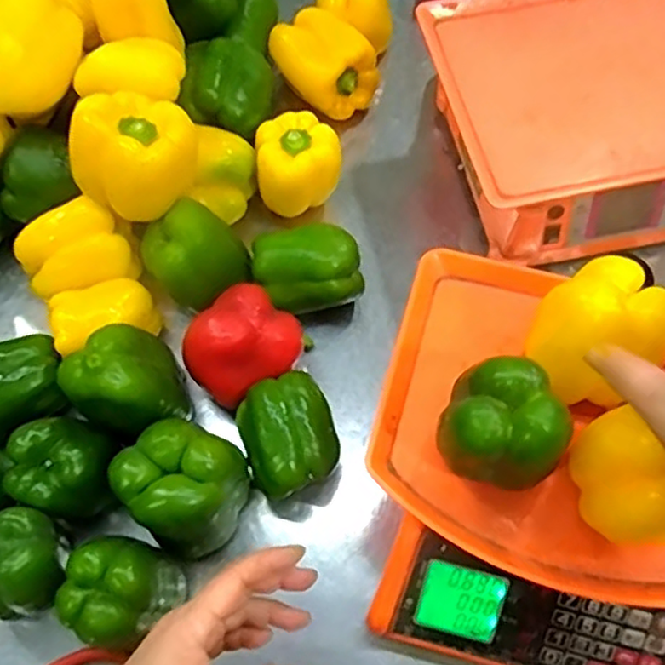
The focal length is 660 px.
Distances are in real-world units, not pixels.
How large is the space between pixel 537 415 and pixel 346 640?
273 millimetres

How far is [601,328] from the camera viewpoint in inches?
15.54

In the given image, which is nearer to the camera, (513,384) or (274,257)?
(513,384)

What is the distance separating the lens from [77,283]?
598mm

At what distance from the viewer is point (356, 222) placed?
67.5 cm

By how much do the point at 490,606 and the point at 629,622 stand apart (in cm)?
9.5

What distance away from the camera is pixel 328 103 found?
2.273ft

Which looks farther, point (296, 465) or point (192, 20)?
point (192, 20)

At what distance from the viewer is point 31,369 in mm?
558

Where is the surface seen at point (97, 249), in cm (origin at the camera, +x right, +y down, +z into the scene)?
(-20.1, -7.0, 58.9)

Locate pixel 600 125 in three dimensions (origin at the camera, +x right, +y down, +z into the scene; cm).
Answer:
(23.2, -17.8, 57.4)

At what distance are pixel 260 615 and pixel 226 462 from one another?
0.117 meters

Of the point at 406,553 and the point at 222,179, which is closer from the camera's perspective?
the point at 406,553

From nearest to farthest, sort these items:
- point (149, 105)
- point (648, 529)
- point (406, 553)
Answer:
point (648, 529), point (406, 553), point (149, 105)

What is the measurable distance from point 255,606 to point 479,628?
0.173 metres

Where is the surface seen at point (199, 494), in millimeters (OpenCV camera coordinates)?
(-93, 115, 467)

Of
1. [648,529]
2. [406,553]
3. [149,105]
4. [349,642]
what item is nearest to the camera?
[648,529]

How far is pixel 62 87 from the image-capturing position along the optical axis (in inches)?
23.85

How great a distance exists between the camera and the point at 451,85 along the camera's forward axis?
1.973ft

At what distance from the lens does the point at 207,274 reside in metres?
0.577

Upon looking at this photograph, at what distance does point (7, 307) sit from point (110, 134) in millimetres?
238

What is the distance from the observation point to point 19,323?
65.3 cm

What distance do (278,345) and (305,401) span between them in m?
0.050
